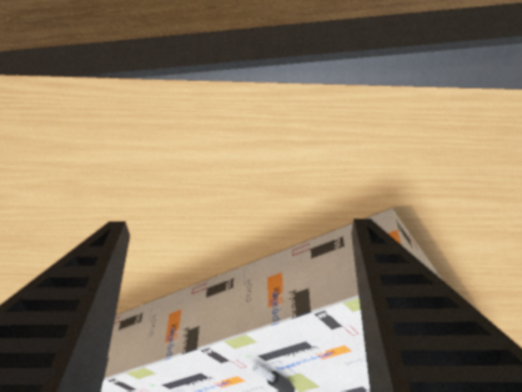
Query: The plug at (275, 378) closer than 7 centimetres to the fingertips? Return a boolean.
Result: false
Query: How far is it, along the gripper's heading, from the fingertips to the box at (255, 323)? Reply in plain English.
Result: Estimated 3.5 centimetres.
